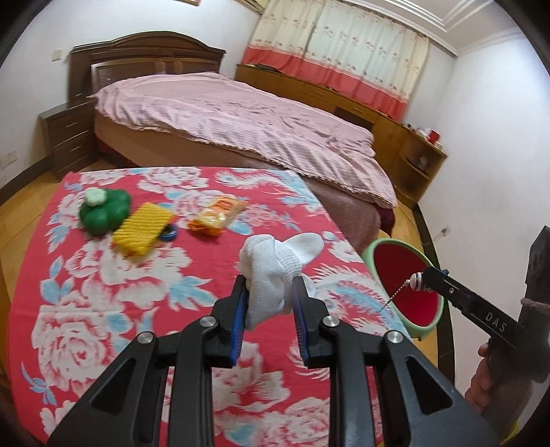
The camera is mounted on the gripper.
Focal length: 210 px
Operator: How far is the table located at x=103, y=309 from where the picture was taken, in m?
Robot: 0.16 m
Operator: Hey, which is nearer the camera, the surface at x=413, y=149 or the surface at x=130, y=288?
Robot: the surface at x=130, y=288
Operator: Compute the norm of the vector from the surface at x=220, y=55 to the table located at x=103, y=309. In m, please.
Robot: 3.10 m
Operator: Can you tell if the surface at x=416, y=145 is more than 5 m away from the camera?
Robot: nope
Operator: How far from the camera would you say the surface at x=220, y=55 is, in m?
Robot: 2.07 m
